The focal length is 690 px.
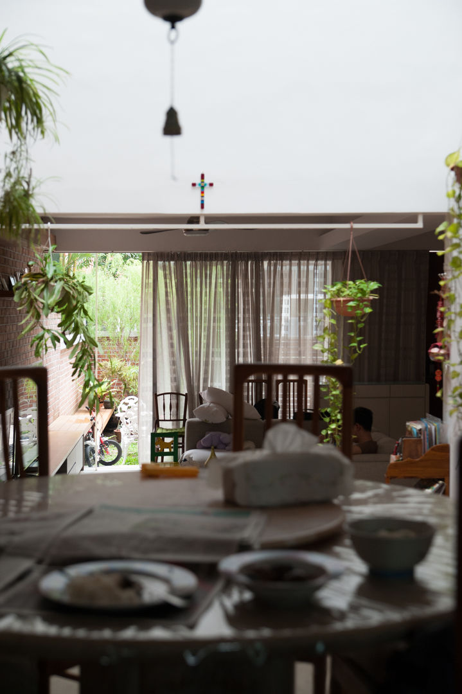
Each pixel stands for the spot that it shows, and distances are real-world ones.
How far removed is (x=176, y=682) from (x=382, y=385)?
6412 millimetres

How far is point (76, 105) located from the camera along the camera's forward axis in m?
3.64

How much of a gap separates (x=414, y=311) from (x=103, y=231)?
3637 millimetres

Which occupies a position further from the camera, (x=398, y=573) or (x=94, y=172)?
(x=94, y=172)

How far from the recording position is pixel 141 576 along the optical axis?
1.17 m

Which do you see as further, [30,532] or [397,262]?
[397,262]

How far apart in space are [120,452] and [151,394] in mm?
835

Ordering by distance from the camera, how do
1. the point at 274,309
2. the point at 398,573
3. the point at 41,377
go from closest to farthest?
the point at 398,573, the point at 41,377, the point at 274,309

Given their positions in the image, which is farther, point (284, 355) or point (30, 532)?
point (284, 355)

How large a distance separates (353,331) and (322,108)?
4620 millimetres

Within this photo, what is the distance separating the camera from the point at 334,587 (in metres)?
1.15

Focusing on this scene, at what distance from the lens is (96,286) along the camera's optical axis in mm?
7598

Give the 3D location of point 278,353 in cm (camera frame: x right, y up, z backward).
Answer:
(54, -7, -786)

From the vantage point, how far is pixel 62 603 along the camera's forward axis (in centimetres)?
105

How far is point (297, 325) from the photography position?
7855mm

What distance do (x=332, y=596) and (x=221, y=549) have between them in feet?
0.76

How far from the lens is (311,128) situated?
12.2 ft

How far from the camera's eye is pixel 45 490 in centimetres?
178

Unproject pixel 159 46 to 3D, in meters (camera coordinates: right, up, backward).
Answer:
(-0.39, 1.61, -3.69)

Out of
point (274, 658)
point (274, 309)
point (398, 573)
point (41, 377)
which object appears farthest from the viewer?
point (274, 309)

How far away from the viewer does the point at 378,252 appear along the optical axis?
7855 millimetres

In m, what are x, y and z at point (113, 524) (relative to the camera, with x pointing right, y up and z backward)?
(-0.24, -0.36, -1.38)

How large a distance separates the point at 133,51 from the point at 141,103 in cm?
28
